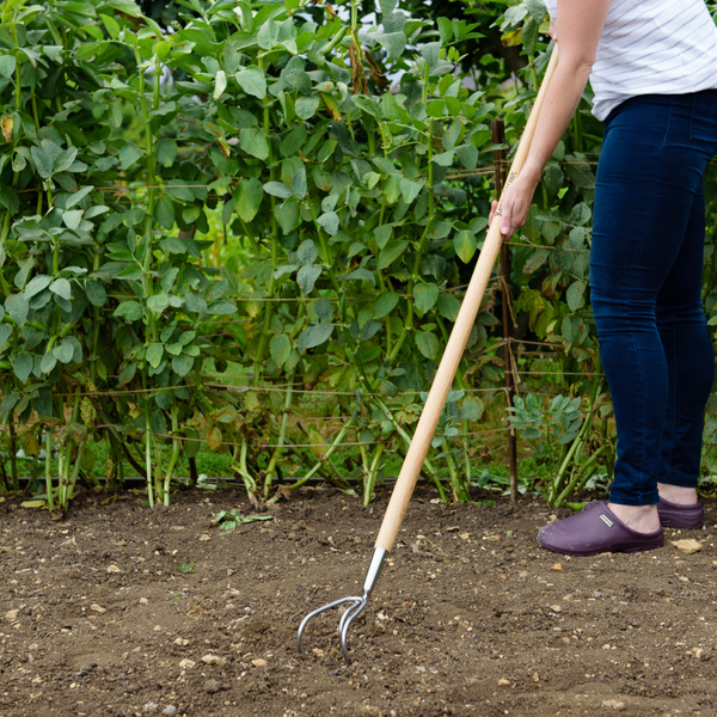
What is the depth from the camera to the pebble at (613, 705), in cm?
374.8
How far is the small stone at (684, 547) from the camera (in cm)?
433.2
